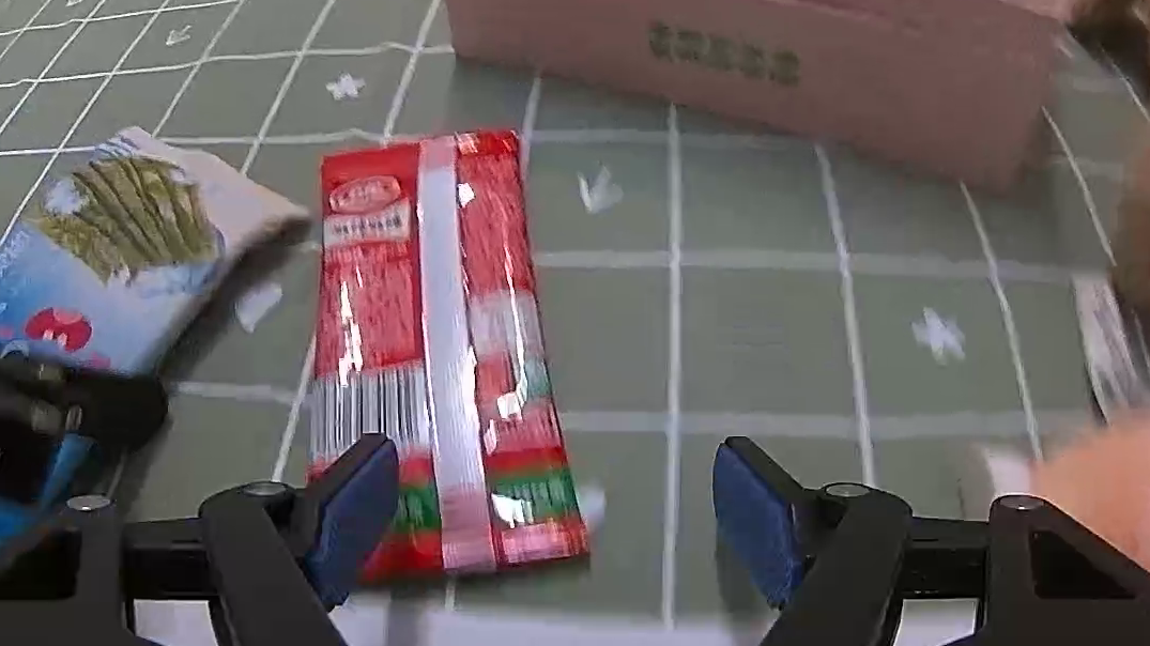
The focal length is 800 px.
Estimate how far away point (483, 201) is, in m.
0.22
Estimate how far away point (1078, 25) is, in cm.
28.0
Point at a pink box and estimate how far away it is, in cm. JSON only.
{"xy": [802, 35], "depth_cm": 22.0}
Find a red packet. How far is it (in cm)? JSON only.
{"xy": [428, 354], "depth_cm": 19.2}
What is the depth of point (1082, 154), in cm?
23.5
